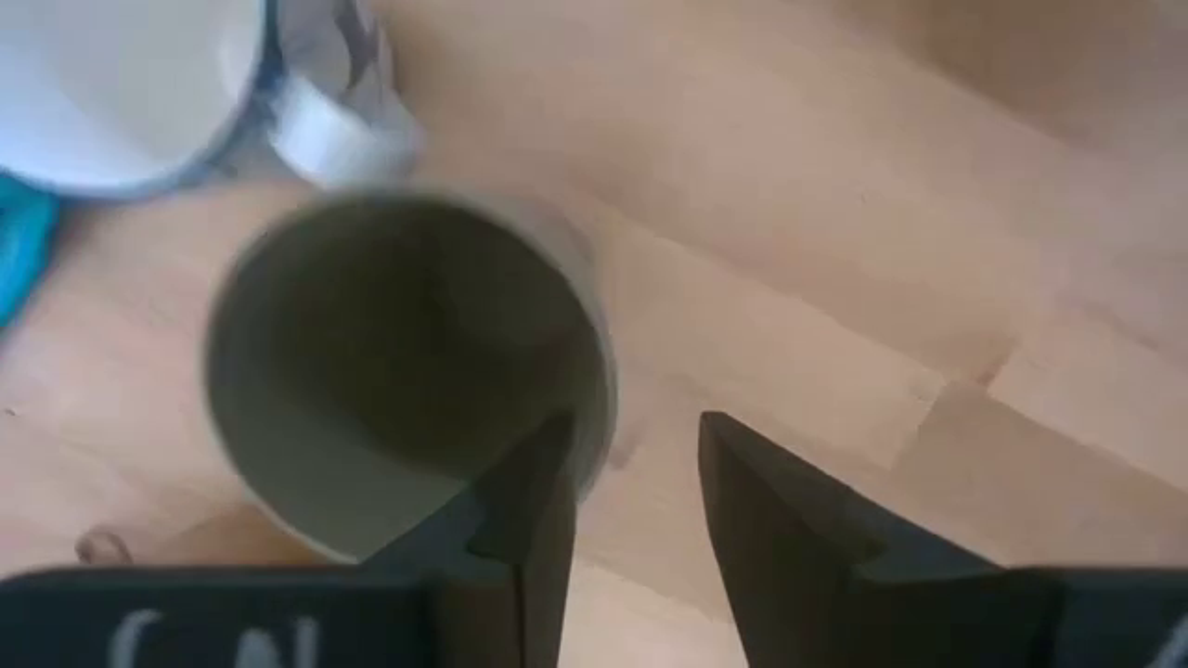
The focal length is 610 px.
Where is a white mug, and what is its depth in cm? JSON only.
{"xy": [171, 93], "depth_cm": 12.0}
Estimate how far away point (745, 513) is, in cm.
8.1
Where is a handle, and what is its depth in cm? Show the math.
Position in the image: (344, 151)
Endpoints: (273, 126), (420, 148)
Span in pixels = sqrt((420 - 273)**2 + (148 - 126)**2) = 149 px
True span ~ 3.3 cm
Depth = focal length * true span / span in pixels = 610 * 3.3 / 149 = 13.5 cm
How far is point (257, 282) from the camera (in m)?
0.120
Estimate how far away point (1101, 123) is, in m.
0.211
